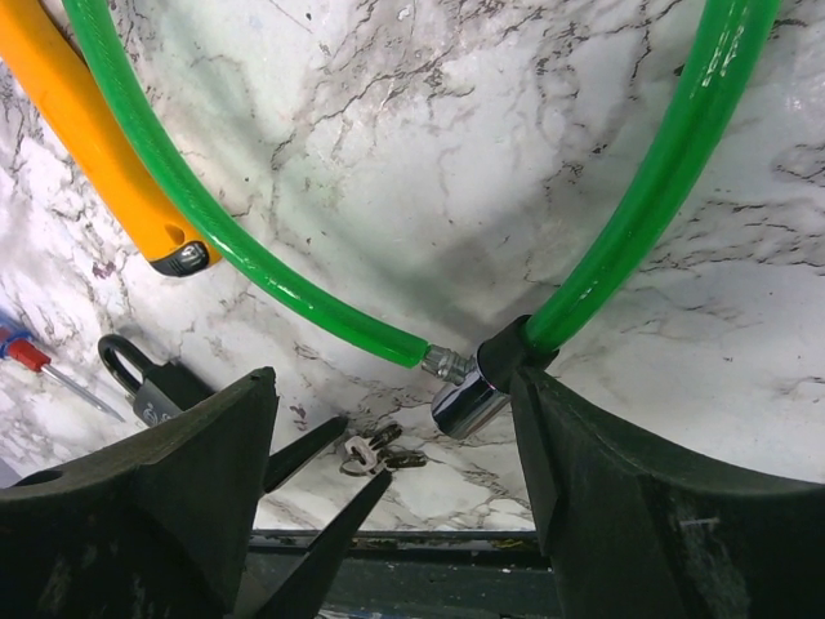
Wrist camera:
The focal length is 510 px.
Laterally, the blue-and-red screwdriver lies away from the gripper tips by 0.272 m to the left.
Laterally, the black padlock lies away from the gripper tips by 0.130 m to the left.
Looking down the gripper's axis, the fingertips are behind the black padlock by 0.065 m.
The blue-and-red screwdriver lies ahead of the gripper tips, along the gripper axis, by 0.127 m.
